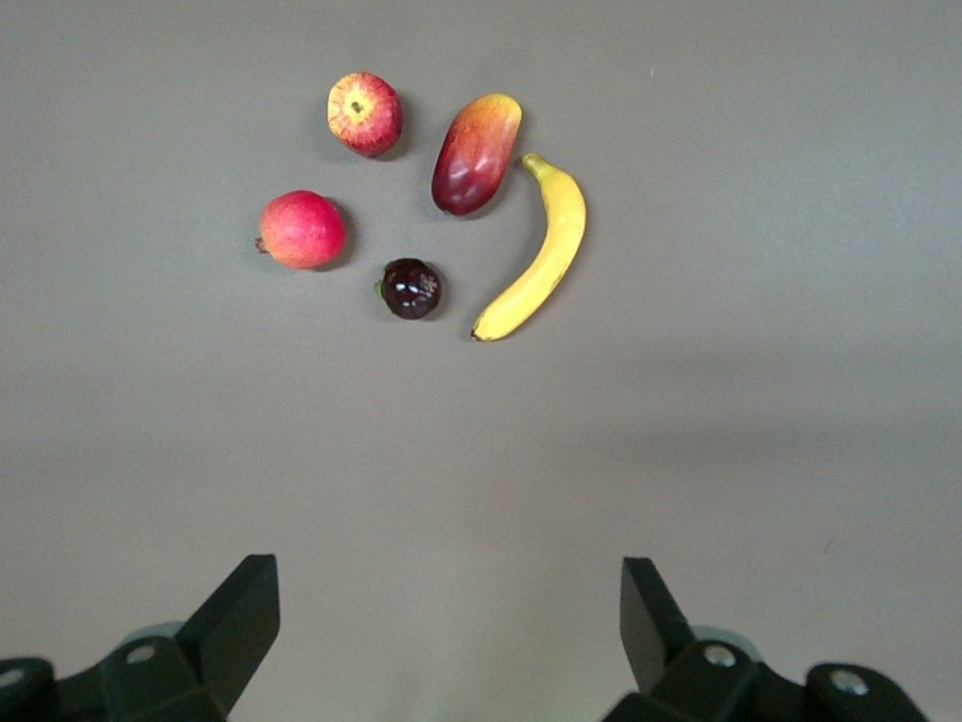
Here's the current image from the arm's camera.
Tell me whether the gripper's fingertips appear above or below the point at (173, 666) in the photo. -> In the photo, the gripper's fingertips are above the point at (173, 666).
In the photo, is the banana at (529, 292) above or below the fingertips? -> The banana at (529, 292) appears above the fingertips in the photo.
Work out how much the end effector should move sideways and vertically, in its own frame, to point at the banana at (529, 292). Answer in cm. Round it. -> To line the gripper up with the banana at (529, 292) in its own frame, it should move 5 cm to the right and 10 cm up.
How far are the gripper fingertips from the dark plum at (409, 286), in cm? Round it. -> approx 42 cm
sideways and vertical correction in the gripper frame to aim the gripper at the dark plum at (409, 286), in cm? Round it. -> The gripper should go 6 cm to the left and 10 cm up.
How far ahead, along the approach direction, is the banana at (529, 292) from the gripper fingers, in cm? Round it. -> I'd say 41 cm.
